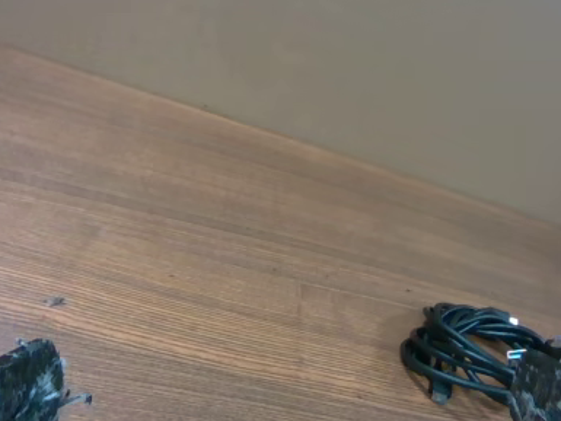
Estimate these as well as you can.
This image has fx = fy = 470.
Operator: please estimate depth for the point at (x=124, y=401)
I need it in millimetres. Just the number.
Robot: 258
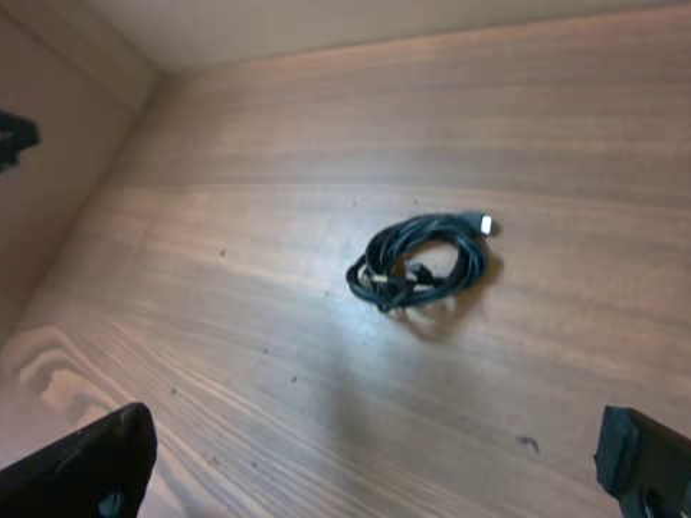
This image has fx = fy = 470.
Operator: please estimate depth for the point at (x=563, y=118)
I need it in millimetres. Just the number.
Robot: 457
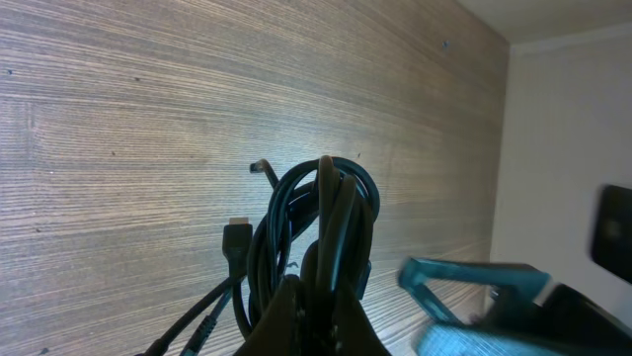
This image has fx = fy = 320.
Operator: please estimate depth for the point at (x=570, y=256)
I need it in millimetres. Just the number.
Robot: 721
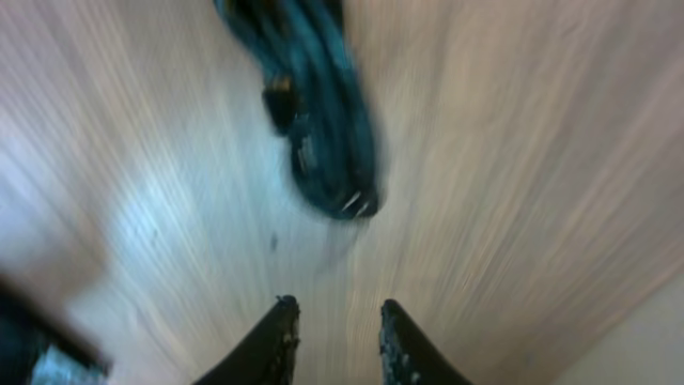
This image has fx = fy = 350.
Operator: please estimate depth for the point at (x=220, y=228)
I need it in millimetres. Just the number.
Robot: 303
